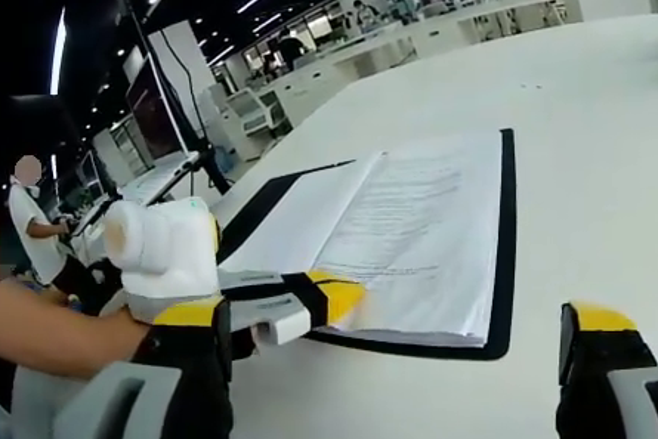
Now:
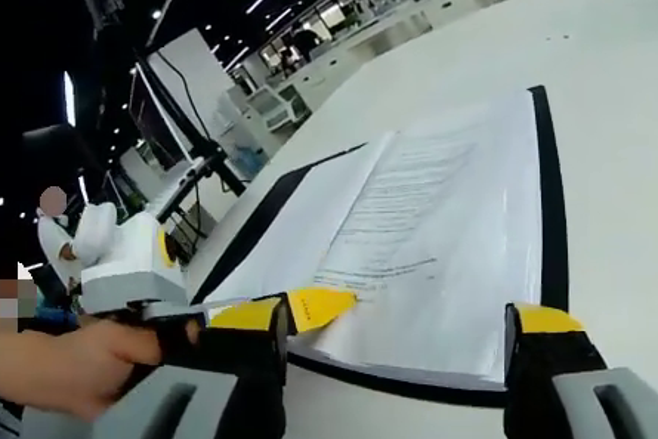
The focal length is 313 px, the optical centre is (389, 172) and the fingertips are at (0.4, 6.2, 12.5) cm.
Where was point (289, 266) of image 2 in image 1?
[284, 259]
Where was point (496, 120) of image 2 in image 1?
[470, 154]
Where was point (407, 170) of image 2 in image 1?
[395, 186]
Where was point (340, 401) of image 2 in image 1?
[348, 362]
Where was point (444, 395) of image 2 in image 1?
[434, 352]
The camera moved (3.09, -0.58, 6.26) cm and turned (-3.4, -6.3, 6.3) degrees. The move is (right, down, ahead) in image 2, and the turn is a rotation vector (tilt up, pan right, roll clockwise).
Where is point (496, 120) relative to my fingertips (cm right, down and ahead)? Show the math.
In image 1: (470, 154)
Lens distortion: too large to triangulate
Depth by eye ≈ 30.2 cm
Right of the camera ≈ 10.8 cm
Down from the camera ≈ -5.3 cm
Offset = (right, down, depth) - fingertips = (10.8, -5.3, 30.2) - (0.4, 6.2, 12.5) = (10.4, -11.5, 17.7) cm
Between the fingers? no
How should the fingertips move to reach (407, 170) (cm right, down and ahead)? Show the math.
In image 1: (395, 186)
Lens distortion: small
Corrected for the turn = (395, 186) rotated by (3.4, 6.3, -6.3) degrees = (430, 165)
Disparity in x = 430 - 407 = 23 px
Pixels from centre = 430 - 389 = 41 px
Depth = (focal length * move right - pixels from centre * move ahead) / disparity = (313 * 3.09 - 41 * 6.26) / 23 = (967.17 - 256.66) / 23 = 710.51 / 23 = 30.9 cm
Right of the camera = (x - centre x) * depth / focal length = (407 - 389) * 30.9 / 313 = 1.8 cm
Down from the camera = (y - centre y) * depth / focal length = (170 - 172) * 30.9 / 313 = -0.2 cm
Offset = (right, down, depth) - fingertips = (1.8, -0.2, 30.9) - (0.4, 6.2, 12.5) = (1.4, -6.4, 18.4) cm
Between the fingers? no
